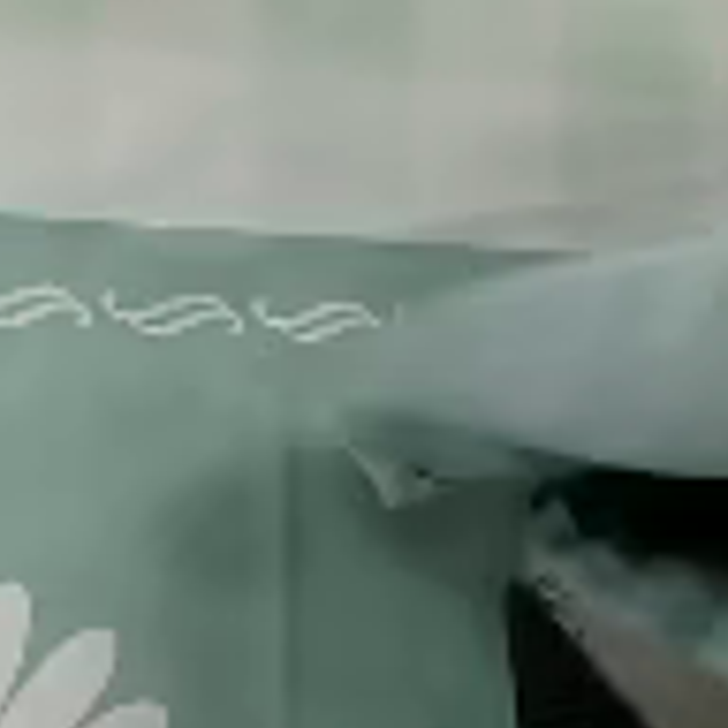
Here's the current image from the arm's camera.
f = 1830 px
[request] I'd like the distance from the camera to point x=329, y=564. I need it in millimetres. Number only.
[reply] 398
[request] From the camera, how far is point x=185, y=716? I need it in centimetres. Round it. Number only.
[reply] 38
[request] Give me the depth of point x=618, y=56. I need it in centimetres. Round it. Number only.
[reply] 44
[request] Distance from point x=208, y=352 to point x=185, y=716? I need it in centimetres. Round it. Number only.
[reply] 8
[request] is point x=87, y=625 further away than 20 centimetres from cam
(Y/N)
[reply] Y
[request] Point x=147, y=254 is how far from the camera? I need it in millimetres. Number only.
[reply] 384
